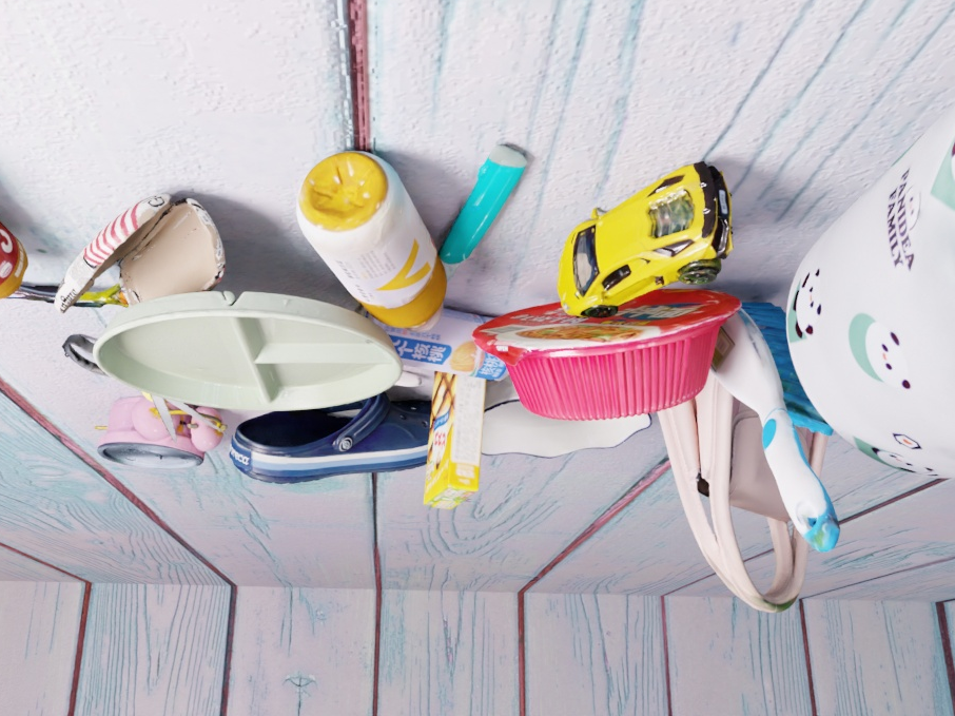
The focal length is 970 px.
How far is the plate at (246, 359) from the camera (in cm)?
73.5
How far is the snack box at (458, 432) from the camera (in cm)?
90.6
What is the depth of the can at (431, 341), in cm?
81.4
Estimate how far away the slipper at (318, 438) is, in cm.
98.9
